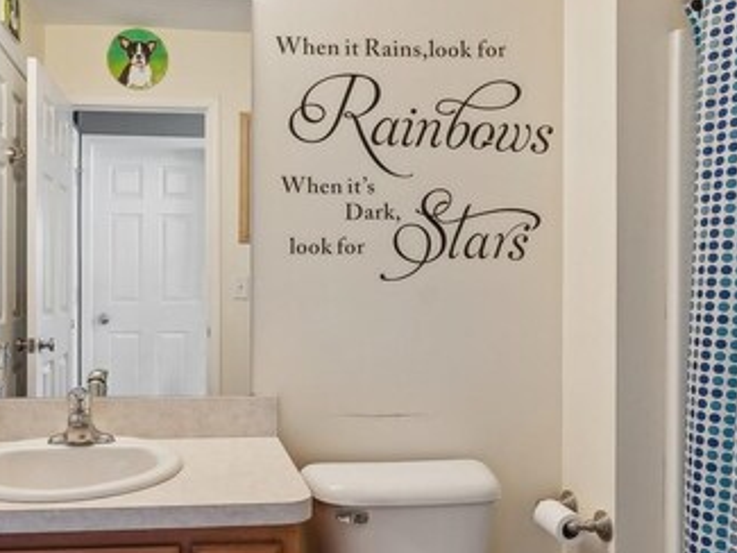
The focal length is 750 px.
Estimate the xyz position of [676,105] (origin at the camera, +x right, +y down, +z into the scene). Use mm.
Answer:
(707, -396, 1816)

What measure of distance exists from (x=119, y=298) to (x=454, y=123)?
0.99 metres

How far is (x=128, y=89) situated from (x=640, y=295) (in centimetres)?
136

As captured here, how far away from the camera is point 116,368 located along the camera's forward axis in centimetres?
186

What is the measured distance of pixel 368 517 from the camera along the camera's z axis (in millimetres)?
1755

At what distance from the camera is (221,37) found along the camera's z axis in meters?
1.91

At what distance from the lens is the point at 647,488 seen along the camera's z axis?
1834 millimetres

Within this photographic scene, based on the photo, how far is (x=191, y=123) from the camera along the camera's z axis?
1.89 m

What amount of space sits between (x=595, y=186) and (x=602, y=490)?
744 mm

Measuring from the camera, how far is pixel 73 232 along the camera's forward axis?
6.10 ft

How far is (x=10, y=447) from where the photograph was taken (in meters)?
1.67

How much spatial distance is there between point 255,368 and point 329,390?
0.21 meters

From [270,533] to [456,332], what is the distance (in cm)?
84

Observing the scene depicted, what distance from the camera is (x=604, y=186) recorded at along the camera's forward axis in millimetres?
1886

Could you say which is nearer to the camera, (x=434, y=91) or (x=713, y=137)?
(x=713, y=137)

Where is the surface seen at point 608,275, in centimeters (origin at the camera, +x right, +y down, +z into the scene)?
(57, 0, 186)

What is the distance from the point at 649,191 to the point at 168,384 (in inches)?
49.8

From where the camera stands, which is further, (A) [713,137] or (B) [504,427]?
(B) [504,427]

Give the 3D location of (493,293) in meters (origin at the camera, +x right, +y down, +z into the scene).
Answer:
(0.33, 0.05, 2.06)

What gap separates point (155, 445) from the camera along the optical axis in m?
1.72
